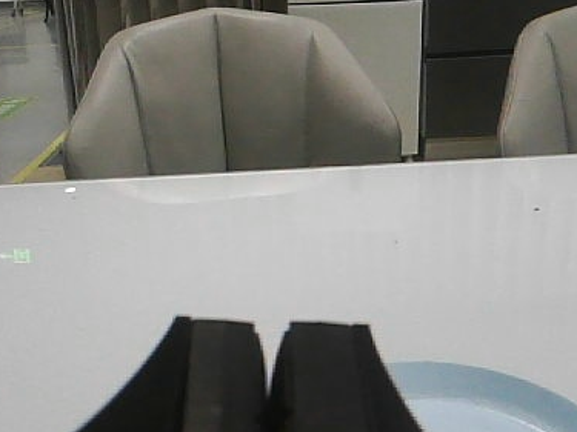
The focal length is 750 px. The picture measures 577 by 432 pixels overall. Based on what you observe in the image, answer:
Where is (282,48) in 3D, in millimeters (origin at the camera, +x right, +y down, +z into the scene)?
(-10, -262, 1177)

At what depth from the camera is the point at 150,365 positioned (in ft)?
0.330

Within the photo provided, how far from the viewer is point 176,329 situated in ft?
0.362

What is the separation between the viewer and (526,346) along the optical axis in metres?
0.514

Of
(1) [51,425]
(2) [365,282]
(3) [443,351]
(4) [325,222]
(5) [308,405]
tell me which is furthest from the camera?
(4) [325,222]

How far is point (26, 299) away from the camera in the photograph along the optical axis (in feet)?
2.025

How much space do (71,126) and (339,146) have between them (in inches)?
15.63

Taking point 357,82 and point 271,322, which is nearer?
point 271,322

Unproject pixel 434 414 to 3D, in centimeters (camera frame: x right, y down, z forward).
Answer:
(8.5, 11.6, 44.6)

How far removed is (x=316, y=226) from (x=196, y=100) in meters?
0.505

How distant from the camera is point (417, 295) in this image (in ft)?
1.942

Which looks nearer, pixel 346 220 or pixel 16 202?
pixel 346 220

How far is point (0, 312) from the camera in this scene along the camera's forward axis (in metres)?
0.595

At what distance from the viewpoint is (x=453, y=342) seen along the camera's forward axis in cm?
52.5

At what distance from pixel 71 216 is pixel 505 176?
1.600 ft

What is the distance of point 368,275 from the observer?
629 millimetres

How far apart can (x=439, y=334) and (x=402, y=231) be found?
20.0 centimetres

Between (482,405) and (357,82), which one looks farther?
(357,82)

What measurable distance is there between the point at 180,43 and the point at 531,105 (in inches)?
20.71

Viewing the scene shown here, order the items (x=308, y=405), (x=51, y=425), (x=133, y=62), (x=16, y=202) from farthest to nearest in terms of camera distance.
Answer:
(x=133, y=62)
(x=16, y=202)
(x=51, y=425)
(x=308, y=405)

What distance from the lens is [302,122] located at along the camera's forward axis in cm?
117.5

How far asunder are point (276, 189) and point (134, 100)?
14.87 inches

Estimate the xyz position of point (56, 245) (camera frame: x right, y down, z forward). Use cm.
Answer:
(-22.5, 2.8, 72.9)
